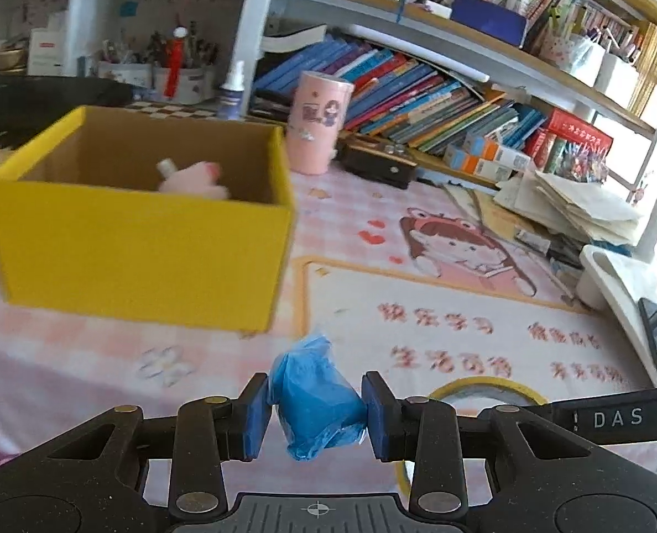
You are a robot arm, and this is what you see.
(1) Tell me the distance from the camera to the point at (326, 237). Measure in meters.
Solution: 0.506
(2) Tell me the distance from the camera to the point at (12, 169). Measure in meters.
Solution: 0.250
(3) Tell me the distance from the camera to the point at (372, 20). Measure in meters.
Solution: 0.777
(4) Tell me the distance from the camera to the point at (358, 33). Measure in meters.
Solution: 0.690
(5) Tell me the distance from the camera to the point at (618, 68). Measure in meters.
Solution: 0.635
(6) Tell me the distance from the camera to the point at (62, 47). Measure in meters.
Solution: 0.678
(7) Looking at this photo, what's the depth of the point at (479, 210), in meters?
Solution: 0.730
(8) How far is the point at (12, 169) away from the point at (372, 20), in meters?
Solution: 0.777
